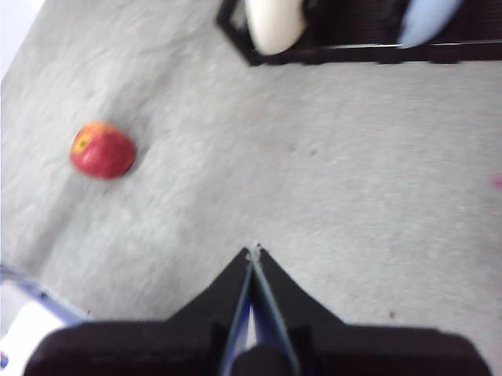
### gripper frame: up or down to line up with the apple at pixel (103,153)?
down

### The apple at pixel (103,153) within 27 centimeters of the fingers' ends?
no

